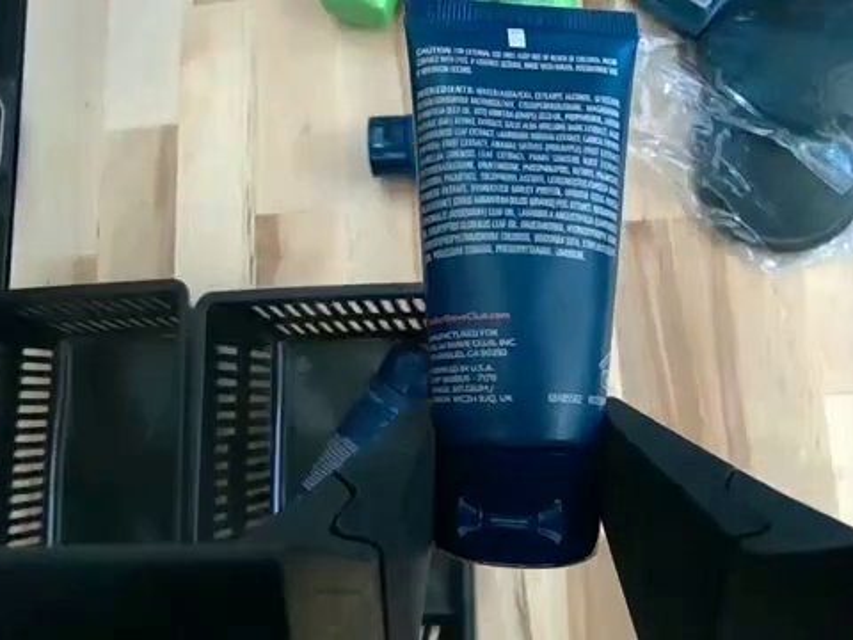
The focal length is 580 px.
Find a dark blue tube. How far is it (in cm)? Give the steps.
Location: (519, 68)
Edge pixels: (424, 278), (614, 292)
Apparent span = √((614 − 424)² + (292 − 278)²) = 191 px
Actual span ≈ 3.0 cm
Depth = focal length × actual span / apparent span = 580 × 3.0 / 191 = 9.1 cm
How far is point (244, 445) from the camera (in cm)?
25.2
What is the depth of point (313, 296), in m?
0.226
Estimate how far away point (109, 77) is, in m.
0.316
